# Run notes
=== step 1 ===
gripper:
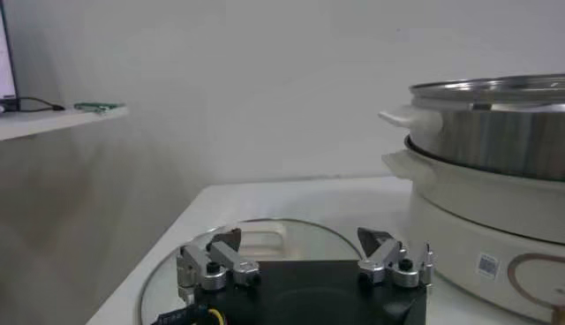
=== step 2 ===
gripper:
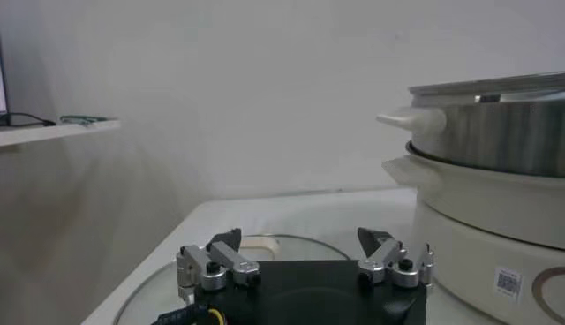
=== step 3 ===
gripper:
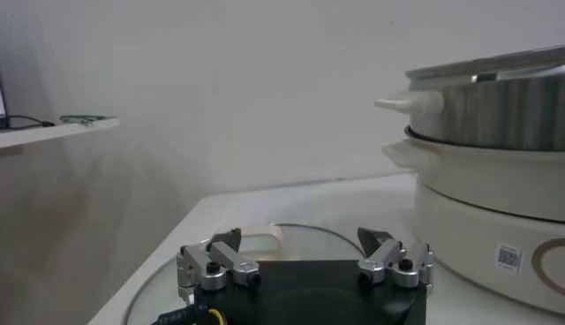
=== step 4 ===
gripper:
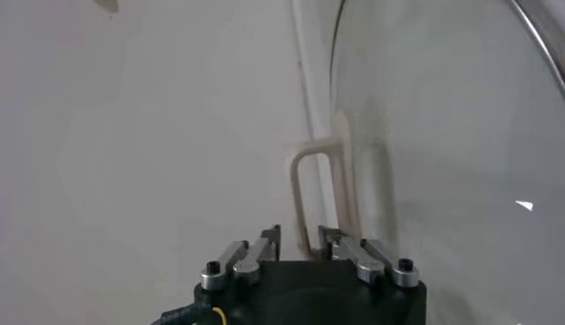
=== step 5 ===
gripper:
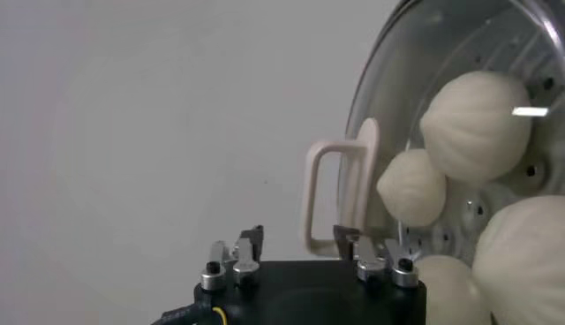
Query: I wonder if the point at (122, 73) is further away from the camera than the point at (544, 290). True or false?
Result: True.
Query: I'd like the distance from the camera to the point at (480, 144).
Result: 0.183m.
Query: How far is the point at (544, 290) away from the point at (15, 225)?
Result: 0.728m.
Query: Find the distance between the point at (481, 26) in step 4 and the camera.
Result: 0.101m.
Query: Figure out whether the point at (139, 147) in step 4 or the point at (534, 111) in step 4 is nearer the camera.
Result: The point at (534, 111) in step 4.
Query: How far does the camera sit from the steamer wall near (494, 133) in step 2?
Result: 0.223m.
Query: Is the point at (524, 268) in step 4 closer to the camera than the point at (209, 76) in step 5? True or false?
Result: True.
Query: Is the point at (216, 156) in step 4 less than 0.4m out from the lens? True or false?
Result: False.
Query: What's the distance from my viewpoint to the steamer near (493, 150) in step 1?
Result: 0.248m.
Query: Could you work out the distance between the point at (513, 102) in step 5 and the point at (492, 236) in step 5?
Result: 0.087m.
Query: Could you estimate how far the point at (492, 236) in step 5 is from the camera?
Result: 0.147m.
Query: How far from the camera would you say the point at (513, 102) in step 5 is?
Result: 0.176m.
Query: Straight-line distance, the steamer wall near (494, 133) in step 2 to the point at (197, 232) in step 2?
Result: 0.461m.
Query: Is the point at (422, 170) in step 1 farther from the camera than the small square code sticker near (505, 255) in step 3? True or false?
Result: True.
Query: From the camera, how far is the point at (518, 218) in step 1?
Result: 0.248m.
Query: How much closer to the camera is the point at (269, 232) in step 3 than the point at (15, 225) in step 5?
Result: 0.202m.
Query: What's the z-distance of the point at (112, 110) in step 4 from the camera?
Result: 0.519m.
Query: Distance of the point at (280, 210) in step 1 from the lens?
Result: 0.551m.
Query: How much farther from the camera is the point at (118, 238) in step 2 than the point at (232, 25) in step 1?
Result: 0.125m.
